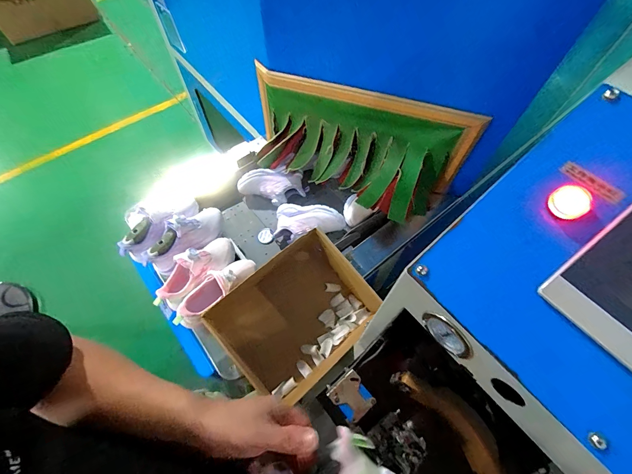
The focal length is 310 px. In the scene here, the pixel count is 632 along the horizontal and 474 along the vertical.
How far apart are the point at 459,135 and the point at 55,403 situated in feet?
2.90

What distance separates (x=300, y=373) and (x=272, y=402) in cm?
38.8

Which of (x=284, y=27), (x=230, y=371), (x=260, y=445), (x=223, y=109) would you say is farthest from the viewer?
(x=223, y=109)

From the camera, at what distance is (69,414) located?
331 mm

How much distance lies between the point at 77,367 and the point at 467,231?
444 millimetres

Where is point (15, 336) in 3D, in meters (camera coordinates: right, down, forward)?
(-0.333, 0.110, 0.339)

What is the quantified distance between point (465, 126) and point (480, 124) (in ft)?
0.10

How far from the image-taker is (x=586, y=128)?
27.3 cm

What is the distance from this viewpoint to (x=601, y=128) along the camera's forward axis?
0.886 ft

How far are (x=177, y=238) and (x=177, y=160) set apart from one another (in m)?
1.85

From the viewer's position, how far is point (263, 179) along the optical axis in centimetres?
95.3

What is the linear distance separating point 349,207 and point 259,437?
2.086 feet

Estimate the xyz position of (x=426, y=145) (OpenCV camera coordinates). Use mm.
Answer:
(286, -237, 798)

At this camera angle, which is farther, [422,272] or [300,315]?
[300,315]

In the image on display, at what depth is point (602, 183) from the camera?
0.26 metres

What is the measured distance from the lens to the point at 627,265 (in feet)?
0.85

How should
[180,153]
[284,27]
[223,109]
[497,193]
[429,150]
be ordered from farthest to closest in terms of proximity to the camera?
[180,153] → [223,109] → [284,27] → [429,150] → [497,193]

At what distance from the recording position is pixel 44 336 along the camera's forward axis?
35.3cm

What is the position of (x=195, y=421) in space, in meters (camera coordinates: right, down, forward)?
(-0.132, 0.202, 0.336)

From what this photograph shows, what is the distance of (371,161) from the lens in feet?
2.84

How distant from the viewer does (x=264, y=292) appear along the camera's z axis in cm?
76.0

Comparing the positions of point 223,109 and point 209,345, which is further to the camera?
point 223,109

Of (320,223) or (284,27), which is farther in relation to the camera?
(284,27)
